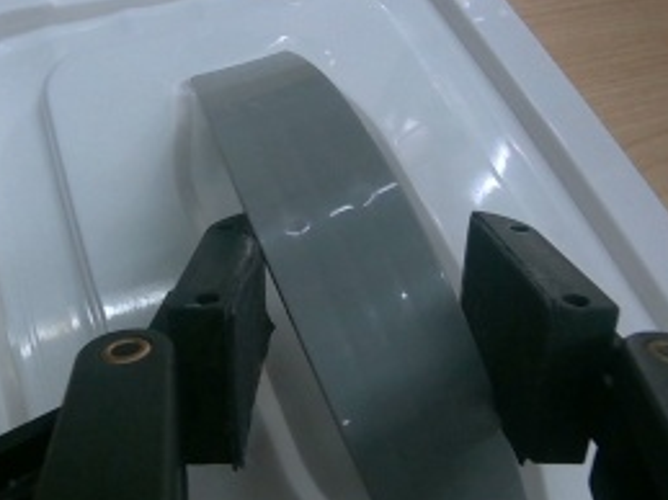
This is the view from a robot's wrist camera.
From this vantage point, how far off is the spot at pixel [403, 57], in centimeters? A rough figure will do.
17 cm
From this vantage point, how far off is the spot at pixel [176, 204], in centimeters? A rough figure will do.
14 cm
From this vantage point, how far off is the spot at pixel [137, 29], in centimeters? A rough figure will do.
16 cm
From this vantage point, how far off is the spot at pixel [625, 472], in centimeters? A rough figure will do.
7 cm
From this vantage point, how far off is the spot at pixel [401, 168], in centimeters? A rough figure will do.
15 cm
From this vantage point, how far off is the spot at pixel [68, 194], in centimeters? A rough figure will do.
14 cm
